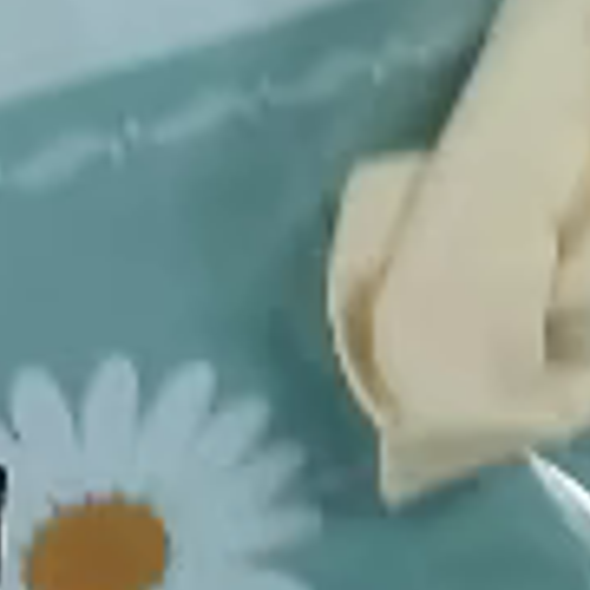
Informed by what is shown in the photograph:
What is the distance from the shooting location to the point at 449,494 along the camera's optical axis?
0.43 meters

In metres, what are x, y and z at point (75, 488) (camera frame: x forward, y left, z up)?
(0.401, 0.056, -0.049)

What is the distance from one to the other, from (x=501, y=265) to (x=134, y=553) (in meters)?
0.12

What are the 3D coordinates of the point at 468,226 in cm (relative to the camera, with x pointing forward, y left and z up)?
(39.1, -4.3, 1.7)

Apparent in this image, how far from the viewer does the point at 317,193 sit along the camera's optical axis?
0.40 metres

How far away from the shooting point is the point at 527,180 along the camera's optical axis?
1.309ft

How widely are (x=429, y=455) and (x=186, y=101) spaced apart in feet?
0.37

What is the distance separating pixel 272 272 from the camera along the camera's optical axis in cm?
40.3

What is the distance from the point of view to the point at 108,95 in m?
0.38

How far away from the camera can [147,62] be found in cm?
38.0

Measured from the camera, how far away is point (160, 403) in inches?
15.85

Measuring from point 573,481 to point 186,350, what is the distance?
0.12m

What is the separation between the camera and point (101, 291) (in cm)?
39.1

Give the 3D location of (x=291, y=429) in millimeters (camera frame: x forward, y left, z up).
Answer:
(416, 1, -35)

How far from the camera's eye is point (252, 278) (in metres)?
0.40

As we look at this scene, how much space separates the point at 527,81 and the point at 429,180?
3.7 centimetres

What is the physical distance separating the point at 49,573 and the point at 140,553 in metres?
0.02

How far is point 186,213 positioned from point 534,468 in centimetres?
12.7
